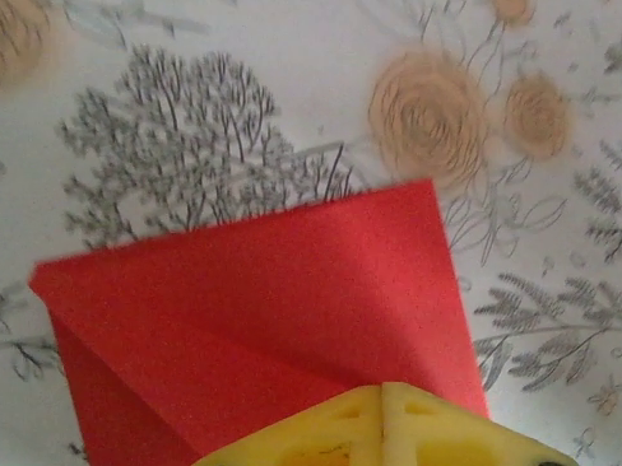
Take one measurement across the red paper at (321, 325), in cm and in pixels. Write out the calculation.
Physical span ≈ 9.4 cm
Endpoints: (75, 403), (455, 283)
Span in pixels = sqrt((455 - 75)^2 + (403 - 283)^2) = 398 px
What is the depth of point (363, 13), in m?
0.133
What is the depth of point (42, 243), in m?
0.096
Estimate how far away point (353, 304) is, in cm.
12.4
